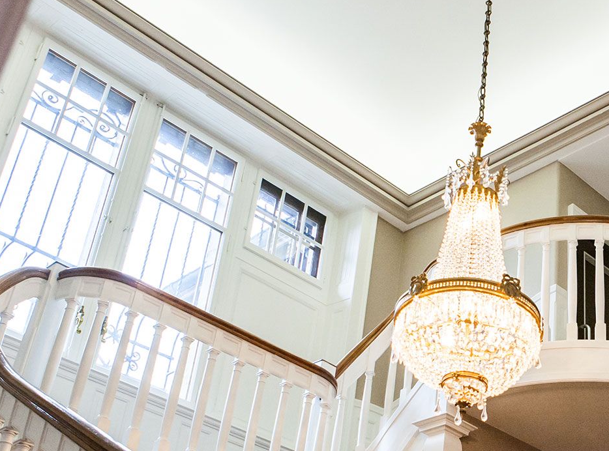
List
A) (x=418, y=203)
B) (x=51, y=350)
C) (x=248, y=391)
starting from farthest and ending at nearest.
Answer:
(x=418, y=203) → (x=248, y=391) → (x=51, y=350)

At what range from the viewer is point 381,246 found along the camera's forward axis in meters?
9.02

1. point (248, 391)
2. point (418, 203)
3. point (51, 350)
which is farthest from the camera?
point (418, 203)

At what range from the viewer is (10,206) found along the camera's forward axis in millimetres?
7069

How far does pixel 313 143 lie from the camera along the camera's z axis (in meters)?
8.53

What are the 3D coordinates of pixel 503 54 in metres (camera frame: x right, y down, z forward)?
(1.71, -1.47, 7.92)

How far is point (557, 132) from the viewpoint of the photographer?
26.0 ft

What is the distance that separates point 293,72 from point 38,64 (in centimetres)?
220

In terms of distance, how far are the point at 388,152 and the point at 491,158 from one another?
3.85 feet

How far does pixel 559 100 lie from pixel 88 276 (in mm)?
4975

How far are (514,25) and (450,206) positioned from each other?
12.5ft

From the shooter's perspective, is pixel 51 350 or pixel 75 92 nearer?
pixel 51 350

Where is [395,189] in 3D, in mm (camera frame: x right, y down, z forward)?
(902, -349, 9095)

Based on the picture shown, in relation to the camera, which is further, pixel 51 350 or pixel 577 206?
pixel 577 206

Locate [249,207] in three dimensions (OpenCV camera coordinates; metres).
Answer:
(-0.49, -0.15, 8.51)

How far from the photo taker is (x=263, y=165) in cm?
881

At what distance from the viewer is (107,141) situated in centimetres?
786

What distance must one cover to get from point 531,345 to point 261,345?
1727 millimetres

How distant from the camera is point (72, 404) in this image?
4.24 metres

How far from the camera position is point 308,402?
5206 mm

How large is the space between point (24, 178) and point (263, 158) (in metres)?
2.32

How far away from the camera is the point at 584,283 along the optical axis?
21.0 ft

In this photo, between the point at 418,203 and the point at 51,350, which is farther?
the point at 418,203
